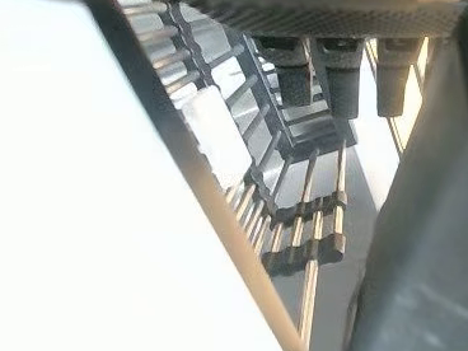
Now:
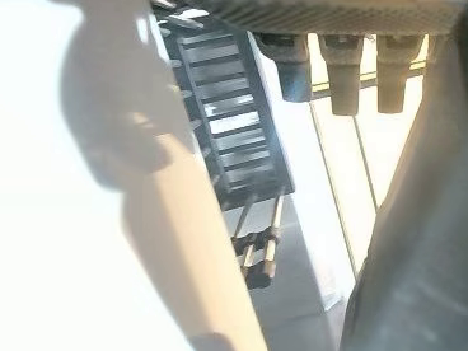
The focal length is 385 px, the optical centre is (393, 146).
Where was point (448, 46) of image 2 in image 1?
on the gripper
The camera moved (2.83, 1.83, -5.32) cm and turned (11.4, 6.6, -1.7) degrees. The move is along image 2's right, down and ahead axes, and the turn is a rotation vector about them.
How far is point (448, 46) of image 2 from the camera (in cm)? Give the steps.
In image 1: it moves with the camera, so can't triangulate
Depth by eye ≈ 6.0 cm
